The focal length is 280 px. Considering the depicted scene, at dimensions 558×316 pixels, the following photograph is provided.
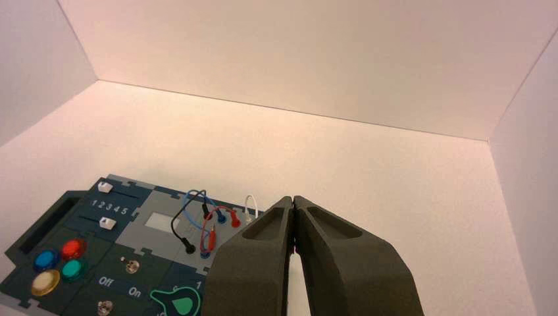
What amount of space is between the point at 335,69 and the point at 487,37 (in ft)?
0.919

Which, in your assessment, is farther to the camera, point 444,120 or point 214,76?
point 214,76

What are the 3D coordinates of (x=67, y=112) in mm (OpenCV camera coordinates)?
(-588, -123, 775)

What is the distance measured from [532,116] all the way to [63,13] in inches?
43.83

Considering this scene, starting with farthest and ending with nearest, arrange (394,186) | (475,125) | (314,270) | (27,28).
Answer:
(27,28), (475,125), (394,186), (314,270)

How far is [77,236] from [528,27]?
801mm

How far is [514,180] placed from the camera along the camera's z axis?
0.507m

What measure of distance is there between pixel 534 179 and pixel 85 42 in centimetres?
110.7

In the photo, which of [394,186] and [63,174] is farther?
[63,174]

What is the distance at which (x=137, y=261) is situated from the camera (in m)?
0.381

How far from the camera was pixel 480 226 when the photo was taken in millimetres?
488

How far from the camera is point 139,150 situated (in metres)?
0.659

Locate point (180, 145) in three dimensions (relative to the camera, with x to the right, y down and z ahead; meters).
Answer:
(-0.231, -0.027, 0.664)

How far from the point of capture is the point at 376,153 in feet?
2.032

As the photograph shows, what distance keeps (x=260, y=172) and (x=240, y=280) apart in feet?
1.729

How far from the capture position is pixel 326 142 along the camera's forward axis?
650 millimetres

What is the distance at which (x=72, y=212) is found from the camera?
441 millimetres

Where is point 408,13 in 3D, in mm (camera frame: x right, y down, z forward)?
(241, -265, 512)

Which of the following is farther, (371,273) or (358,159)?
(358,159)

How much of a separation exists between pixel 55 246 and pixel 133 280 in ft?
0.464

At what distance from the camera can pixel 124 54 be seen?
79.0cm

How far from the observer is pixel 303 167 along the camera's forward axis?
1.969 feet

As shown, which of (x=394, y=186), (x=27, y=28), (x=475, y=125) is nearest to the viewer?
(x=394, y=186)
